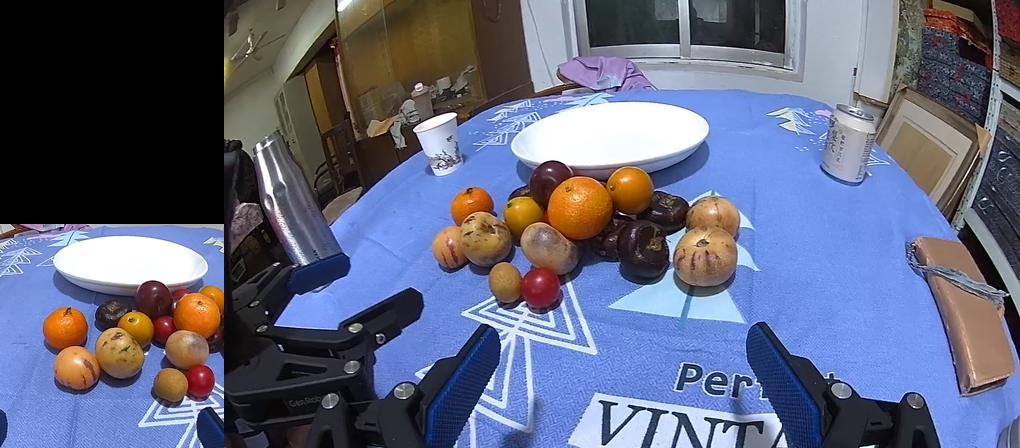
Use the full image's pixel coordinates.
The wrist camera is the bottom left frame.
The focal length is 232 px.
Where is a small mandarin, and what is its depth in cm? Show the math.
Location: (64, 327)
Endpoints: (43, 333), (87, 323)
Size in the image = sqrt((87 - 43)^2 + (333 - 323)^2) = 45 px
Real size: about 4.6 cm
Depth = focal length * real size / size in the image = 232 * 4.6 / 45 = 23.7 cm
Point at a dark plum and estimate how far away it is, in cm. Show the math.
Location: (153, 294)
Endpoints: (149, 280), (158, 317)
Size in the image = sqrt((158 - 149)^2 + (317 - 280)^2) = 38 px
Real size: about 3.9 cm
Depth = focal length * real size / size in the image = 232 * 3.9 / 38 = 23.8 cm
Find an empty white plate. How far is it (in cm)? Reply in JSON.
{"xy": [129, 264], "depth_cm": 40.1}
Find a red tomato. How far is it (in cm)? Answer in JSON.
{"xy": [200, 380], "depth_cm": 17.8}
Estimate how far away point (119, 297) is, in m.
0.314
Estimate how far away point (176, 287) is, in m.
0.280
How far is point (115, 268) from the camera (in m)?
0.387
